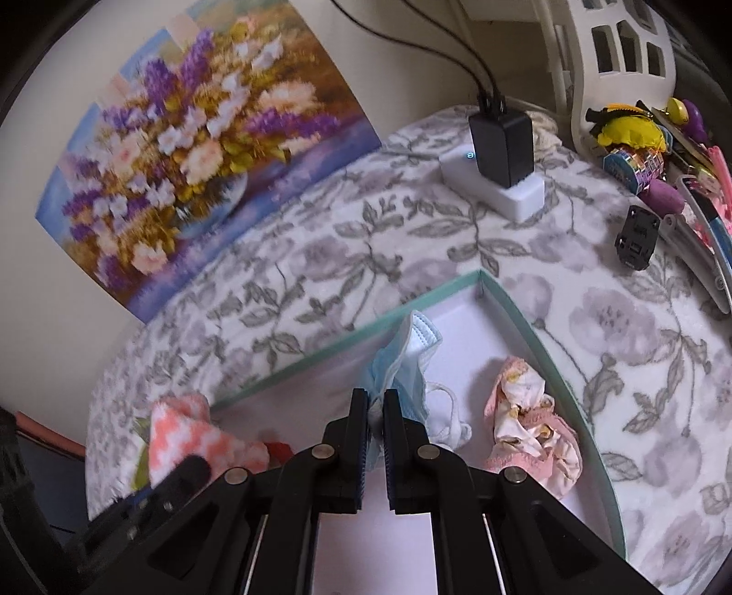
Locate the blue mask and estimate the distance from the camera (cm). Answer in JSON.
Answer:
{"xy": [403, 362], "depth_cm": 14.4}

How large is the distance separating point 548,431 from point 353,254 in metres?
0.24

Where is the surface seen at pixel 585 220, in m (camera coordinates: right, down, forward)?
(0.200, -0.095, 0.193)

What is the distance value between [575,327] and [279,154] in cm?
42.6

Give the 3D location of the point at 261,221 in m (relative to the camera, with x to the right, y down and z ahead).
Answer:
(-0.179, -0.166, 0.417)

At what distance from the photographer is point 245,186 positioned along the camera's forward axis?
37.2 centimetres

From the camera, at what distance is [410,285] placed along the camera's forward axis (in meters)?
0.24

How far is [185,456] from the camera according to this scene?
0.409 ft

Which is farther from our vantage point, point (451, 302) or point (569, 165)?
point (569, 165)

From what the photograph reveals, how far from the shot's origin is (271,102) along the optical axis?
29.0 cm

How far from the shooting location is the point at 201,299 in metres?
0.39

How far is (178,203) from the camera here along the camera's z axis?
0.35 m

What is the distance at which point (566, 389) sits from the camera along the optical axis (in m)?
0.13

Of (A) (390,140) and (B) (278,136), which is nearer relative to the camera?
(B) (278,136)

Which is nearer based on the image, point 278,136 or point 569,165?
point 569,165

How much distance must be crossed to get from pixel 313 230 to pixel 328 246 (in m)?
0.05

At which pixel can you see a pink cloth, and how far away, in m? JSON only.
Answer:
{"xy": [531, 426], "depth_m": 0.129}

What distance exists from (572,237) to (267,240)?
379 mm

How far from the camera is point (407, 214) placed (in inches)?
11.12
